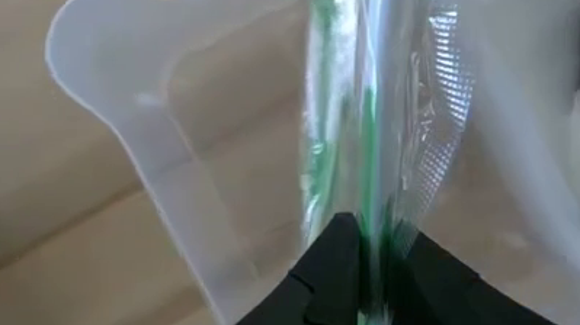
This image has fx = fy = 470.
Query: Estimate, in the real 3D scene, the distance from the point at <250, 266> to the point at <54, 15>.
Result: Approximately 16.4 centimetres.
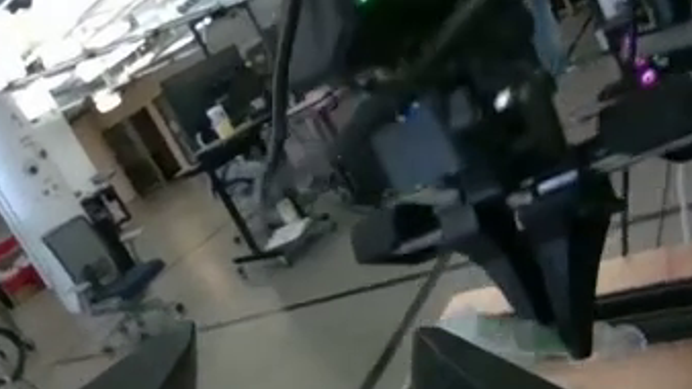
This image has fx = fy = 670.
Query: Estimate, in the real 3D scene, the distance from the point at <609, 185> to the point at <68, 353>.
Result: Approximately 490.0 centimetres.
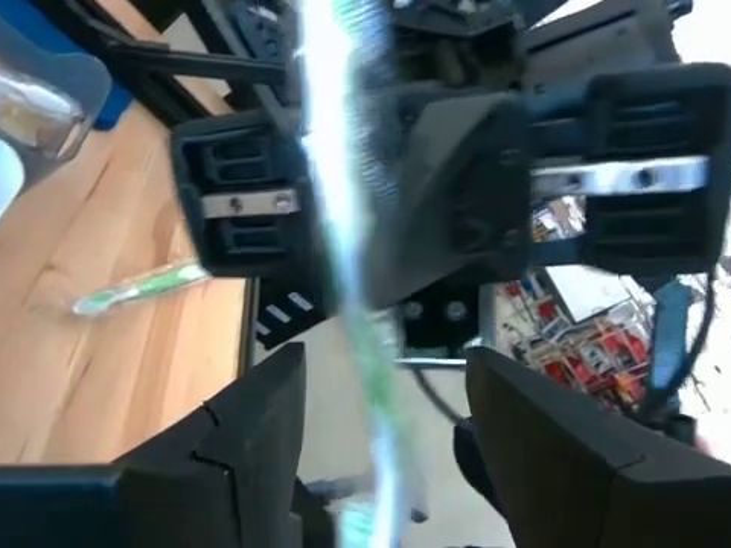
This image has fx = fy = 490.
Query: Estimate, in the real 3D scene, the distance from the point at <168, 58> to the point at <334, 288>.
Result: Approximately 50.5 centimetres.
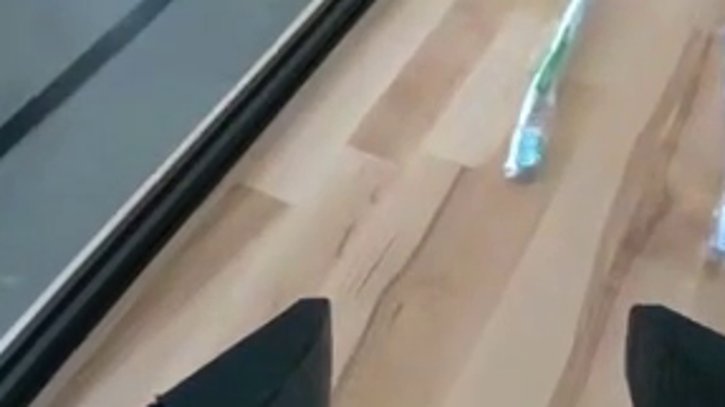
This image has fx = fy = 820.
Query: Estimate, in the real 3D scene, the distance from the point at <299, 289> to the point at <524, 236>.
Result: Approximately 12.5 centimetres.
